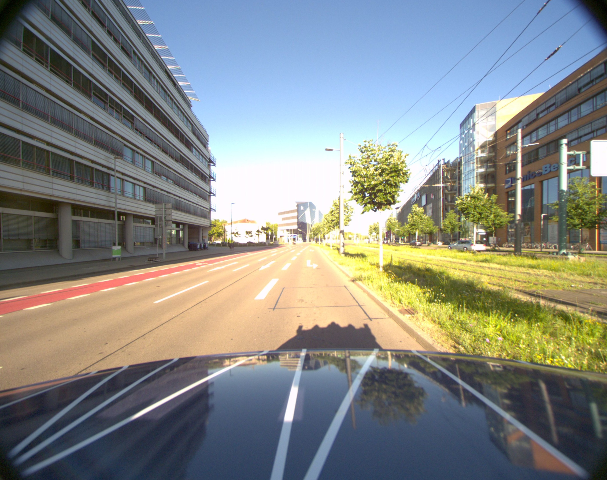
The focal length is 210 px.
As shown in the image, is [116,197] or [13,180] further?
[116,197]

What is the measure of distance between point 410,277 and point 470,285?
2.76 metres

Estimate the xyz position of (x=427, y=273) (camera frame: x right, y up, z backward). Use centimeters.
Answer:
(542, -139, -944)

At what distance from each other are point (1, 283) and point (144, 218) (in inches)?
611

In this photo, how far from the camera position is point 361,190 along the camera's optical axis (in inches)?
344

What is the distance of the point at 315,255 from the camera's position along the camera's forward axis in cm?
2194

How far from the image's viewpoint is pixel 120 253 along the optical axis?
18.1 metres

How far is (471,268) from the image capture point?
12.6 metres

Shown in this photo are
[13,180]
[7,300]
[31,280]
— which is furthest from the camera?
[13,180]

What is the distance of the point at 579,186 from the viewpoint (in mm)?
21134

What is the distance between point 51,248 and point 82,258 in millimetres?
1704

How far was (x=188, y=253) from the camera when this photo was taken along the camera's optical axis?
94.5 ft

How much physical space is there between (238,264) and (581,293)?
1655 centimetres

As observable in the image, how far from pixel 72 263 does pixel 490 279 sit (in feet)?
82.1

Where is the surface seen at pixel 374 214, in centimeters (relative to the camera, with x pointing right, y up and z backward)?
(298, 120, -917)

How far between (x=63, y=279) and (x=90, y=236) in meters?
8.30

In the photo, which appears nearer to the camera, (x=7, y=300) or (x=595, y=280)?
(x=7, y=300)

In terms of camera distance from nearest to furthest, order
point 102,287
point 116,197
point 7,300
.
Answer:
point 7,300 < point 102,287 < point 116,197

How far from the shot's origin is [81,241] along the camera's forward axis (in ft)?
53.8

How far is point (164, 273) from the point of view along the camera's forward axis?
12490 mm

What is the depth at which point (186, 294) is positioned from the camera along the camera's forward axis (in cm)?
709

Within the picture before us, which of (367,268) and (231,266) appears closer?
(367,268)

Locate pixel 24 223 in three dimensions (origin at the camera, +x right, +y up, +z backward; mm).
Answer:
(-16790, 1144, -12797)
